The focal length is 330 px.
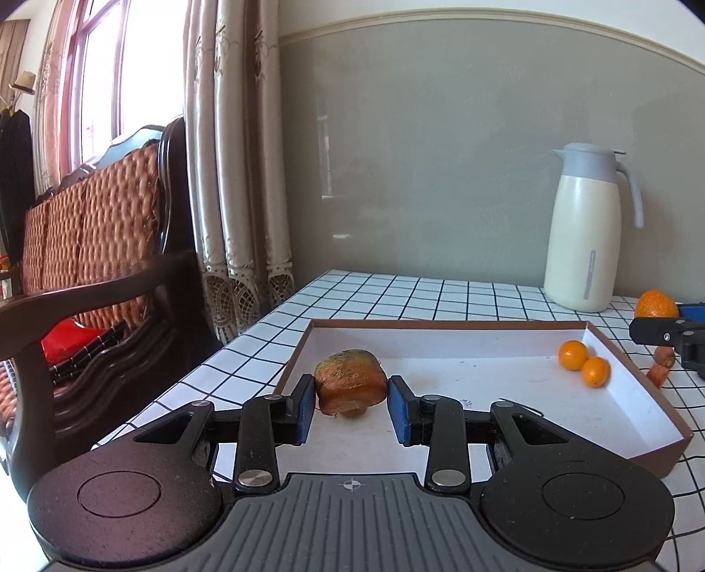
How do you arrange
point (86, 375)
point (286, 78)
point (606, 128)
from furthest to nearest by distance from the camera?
1. point (286, 78)
2. point (86, 375)
3. point (606, 128)

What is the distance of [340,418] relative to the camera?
27.1 centimetres

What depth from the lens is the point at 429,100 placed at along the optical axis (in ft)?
1.742

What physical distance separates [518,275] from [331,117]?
0.497m

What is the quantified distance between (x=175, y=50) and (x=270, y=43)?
2.086ft

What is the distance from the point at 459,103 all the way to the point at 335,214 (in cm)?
34.6

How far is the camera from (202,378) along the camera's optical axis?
330mm

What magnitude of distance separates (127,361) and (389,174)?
2.193 feet

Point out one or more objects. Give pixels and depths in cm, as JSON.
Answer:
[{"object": "shallow white tray", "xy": [441, 325], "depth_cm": 34.3}]

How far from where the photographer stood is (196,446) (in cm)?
7.1

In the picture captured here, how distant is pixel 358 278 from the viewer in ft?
2.108

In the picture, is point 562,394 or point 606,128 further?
point 606,128

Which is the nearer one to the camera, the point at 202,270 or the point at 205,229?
the point at 205,229

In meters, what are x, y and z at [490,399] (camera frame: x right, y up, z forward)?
(0.130, -0.090, 0.280)

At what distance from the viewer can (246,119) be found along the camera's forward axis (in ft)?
1.829

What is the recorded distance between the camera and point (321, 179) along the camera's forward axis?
2.167ft

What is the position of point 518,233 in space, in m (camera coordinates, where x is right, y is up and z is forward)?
(0.317, 0.133, 0.562)

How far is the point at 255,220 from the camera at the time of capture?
2.087ft
